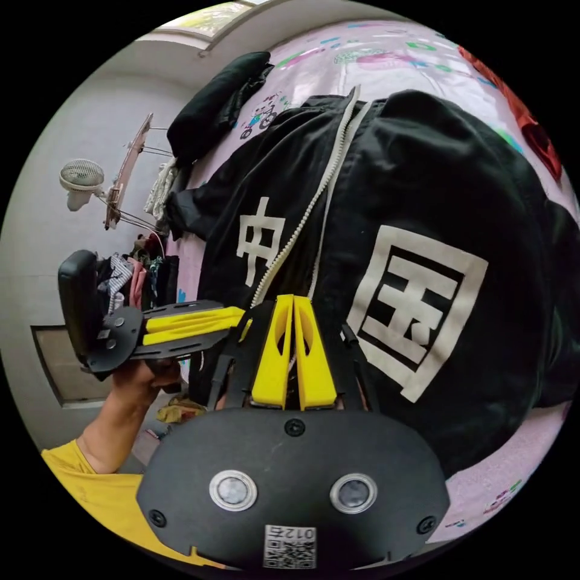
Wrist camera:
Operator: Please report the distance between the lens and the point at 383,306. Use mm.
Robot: Approximately 127 millimetres.
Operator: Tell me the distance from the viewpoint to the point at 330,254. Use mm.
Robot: Approximately 152 millimetres.
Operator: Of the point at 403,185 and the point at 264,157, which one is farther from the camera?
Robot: The point at 264,157 lies farther out.
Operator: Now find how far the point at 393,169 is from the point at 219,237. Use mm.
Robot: approx 267 millimetres
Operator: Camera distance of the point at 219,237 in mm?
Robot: It's 268 millimetres away.
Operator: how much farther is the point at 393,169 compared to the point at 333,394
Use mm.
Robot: By about 45 millimetres.
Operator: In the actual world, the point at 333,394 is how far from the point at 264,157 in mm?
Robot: About 277 millimetres, straight-line.
